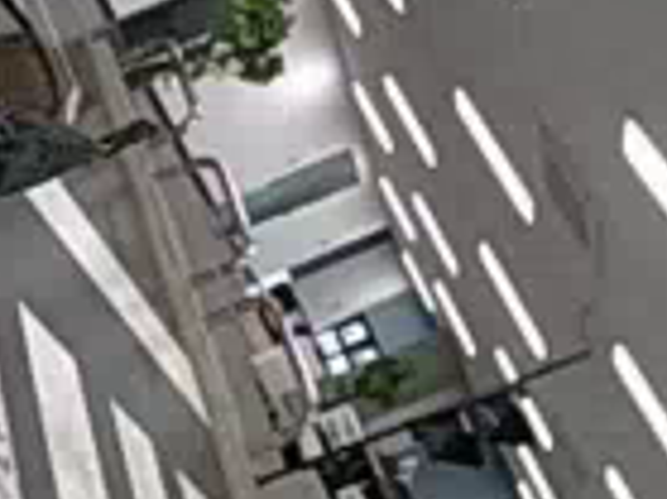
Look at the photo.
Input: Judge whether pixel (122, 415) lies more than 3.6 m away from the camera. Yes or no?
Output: yes
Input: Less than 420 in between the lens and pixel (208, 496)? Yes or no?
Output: yes
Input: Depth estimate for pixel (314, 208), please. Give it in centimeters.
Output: Roughly 803.1 cm.
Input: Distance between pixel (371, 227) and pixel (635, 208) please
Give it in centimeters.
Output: Close to 301.7 cm.
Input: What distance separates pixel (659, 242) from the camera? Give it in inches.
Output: That's 204.5 in.
